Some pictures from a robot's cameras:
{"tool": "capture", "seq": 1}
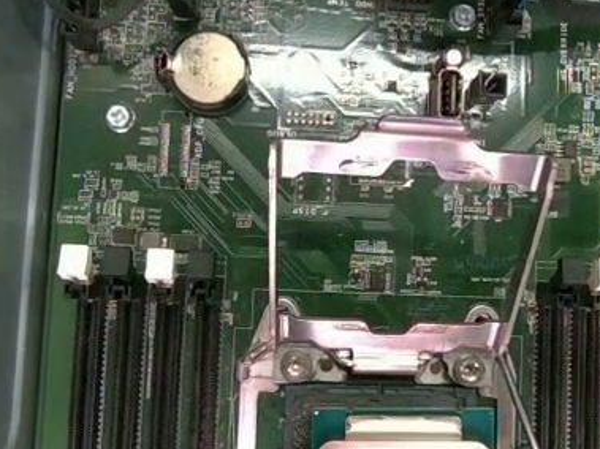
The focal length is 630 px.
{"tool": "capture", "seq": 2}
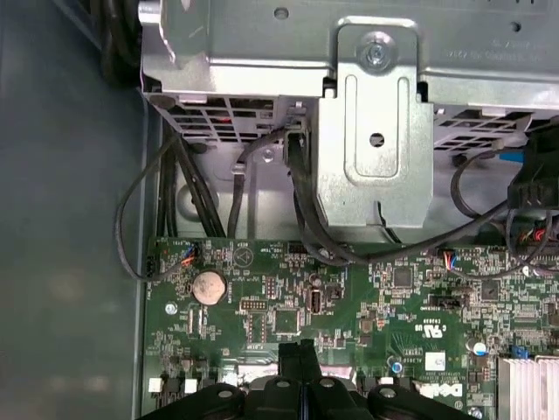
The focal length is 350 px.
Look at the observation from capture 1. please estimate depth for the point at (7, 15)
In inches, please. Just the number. 6.0
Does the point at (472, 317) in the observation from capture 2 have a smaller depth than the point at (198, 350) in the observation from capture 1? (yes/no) no
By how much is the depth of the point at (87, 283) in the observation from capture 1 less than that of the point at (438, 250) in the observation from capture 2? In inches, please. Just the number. 2.0
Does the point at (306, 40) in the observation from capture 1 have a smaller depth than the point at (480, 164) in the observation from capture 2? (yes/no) yes
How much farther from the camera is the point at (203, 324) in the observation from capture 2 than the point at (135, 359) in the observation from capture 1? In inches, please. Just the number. 1.8
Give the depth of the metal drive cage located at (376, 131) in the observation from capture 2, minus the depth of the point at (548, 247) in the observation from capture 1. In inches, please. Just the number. -1.3
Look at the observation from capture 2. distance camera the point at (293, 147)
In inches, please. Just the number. 6.3
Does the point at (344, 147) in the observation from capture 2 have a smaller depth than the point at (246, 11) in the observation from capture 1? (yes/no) yes
